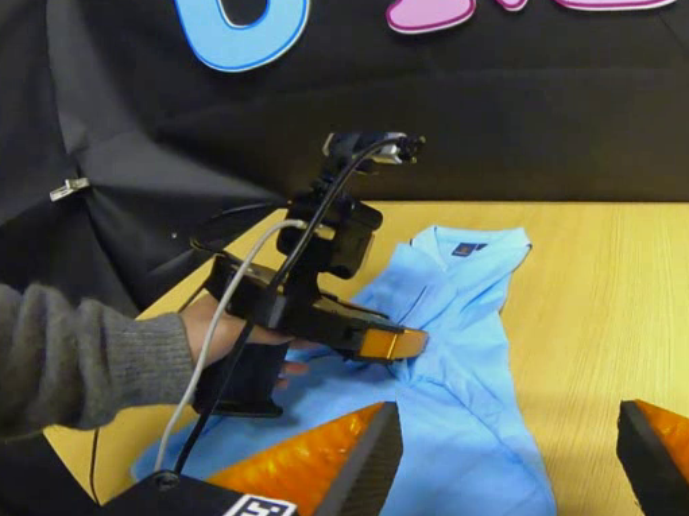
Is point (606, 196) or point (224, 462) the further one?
point (606, 196)

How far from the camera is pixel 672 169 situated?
0.441 meters

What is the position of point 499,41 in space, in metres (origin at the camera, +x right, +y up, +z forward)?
(0.171, 0.304, 0.444)

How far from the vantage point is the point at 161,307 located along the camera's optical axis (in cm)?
71.3

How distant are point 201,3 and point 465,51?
47.3 centimetres

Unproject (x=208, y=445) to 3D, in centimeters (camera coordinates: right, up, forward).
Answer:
(-16.1, -21.6, 40.1)

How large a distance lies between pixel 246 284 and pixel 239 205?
684 millimetres

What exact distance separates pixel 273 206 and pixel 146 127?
38.1 cm

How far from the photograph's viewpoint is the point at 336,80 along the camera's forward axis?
613 mm

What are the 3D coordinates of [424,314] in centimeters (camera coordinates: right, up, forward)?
(8.3, -6.9, 45.5)

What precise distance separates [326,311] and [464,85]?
400 millimetres

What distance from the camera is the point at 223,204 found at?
956mm

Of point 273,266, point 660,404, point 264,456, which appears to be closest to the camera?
point 264,456

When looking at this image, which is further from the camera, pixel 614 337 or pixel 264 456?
pixel 614 337

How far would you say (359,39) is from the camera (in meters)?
0.538

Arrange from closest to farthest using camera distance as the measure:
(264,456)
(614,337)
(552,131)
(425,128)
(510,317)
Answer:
(264,456)
(614,337)
(510,317)
(552,131)
(425,128)

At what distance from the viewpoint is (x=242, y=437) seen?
0.397 m

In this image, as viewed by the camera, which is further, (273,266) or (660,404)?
(273,266)

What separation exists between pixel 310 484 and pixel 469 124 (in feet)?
1.869

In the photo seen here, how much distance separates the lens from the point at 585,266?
438 mm

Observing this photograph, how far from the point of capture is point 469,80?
0.508m

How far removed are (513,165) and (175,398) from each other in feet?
1.785

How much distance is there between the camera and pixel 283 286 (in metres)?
0.306
